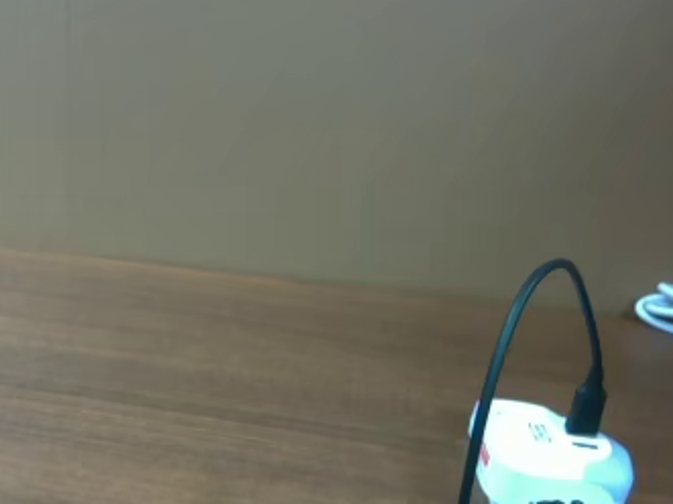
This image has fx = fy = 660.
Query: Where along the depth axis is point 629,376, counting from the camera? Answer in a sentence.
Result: The depth at point 629,376 is 0.567m.
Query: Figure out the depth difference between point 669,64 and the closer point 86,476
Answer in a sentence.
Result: How much farther point 669,64 is than point 86,476 from the camera: 0.254m.
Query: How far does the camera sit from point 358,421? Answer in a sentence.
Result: The camera's distance to point 358,421 comes out to 0.444m.
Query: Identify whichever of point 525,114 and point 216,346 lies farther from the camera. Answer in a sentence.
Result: Seen from the camera, of point 525,114 and point 216,346 the further one is point 525,114.
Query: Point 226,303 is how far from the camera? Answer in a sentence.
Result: From the viewpoint of this photo, point 226,303 is 0.578m away.
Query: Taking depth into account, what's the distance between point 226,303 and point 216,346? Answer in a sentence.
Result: Between point 226,303 and point 216,346, the distance is 0.077m.
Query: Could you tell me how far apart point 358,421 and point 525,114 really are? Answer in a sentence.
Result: distance from point 358,421 to point 525,114 is roughly 0.317m
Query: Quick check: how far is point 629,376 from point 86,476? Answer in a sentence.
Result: The direct distance between point 629,376 and point 86,476 works out to 0.427m.
